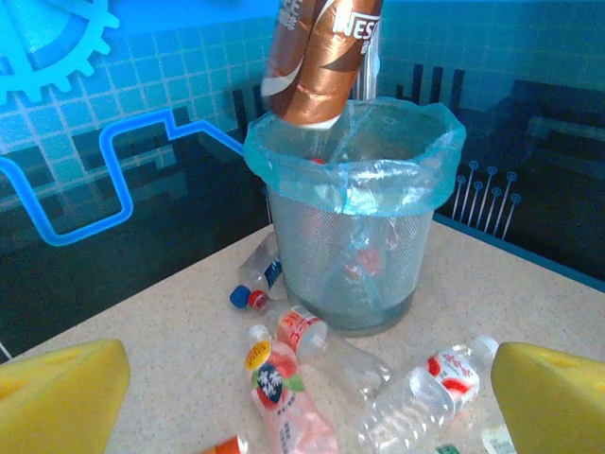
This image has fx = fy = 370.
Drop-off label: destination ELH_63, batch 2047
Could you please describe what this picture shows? Several bottles lie on a pale speckled surface around a mesh bin lined with a bluish bag, with a shiny brown drink container above it and yellow gripper fingers at the sides.
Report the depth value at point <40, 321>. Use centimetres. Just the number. 55.9
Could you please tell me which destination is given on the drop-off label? The destination given is ELH_63.
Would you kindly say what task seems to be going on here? Empty drink containers seem to be being cleared into a bin.
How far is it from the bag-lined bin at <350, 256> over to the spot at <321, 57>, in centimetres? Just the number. 27.8
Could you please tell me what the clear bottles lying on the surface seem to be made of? Clear plastic
